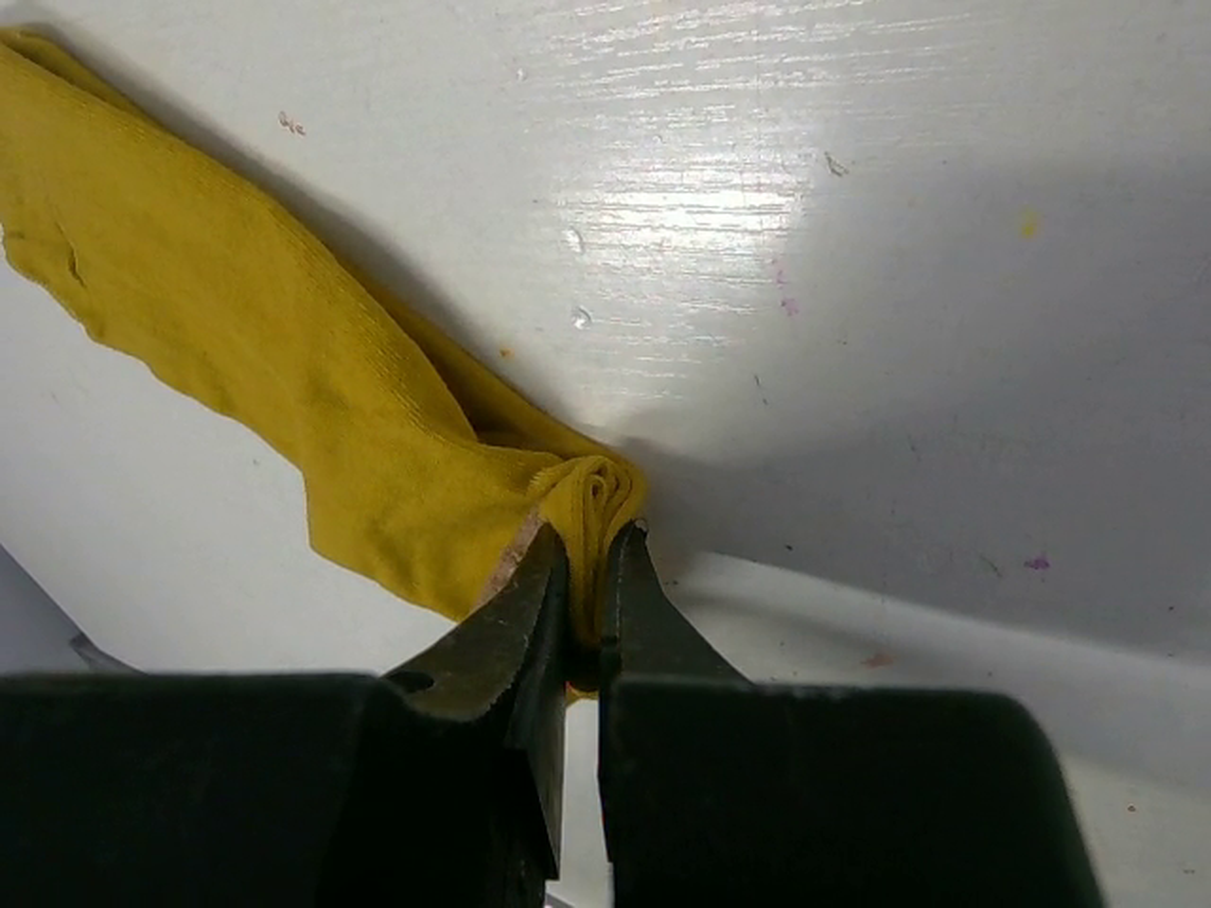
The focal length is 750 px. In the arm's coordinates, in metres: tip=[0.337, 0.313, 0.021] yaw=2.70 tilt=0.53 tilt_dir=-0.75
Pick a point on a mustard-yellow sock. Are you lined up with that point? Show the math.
Mustard-yellow sock: at (426, 462)
Where the gripper would land: (614, 517)
Gap right in the picture ≈ -0.036 m
Gap up in the picture ≈ 0.011 m
Picture right, in the arm's axes = (cos(yaw), sin(yaw)) = (cos(2.70), sin(2.70)) = (-0.904, 0.427)
Picture up, in the arm's axes = (-sin(yaw), cos(yaw)) = (-0.427, -0.904)
Move = gap right * picture right + gap up * picture up = -0.036 * (-0.904, 0.427) + 0.011 * (-0.427, -0.904) = (0.028, -0.025) m
New position = tip + move = (0.337, 0.313) + (0.028, -0.025) = (0.365, 0.288) m
Length of the move = sqrt(0.028^2 + (-0.025)^2) = 0.038 m
Lined up (within 0.02 m)? 0.038 >= 0.02, so no
